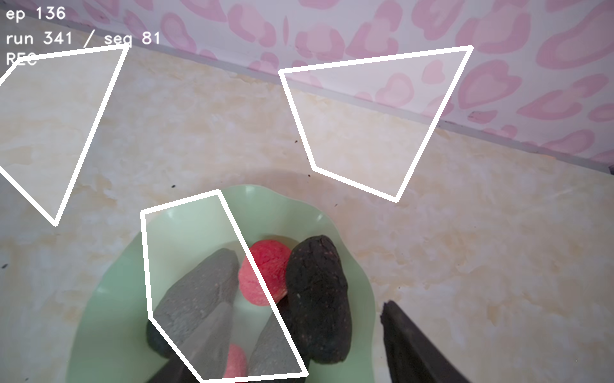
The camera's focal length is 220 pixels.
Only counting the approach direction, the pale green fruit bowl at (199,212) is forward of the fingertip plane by 11.3 centimetres.
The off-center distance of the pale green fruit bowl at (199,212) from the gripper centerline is 9.8 centimetres left.
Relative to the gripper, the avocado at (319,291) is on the right.
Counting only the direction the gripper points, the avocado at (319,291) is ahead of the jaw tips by 4.7 centimetres.
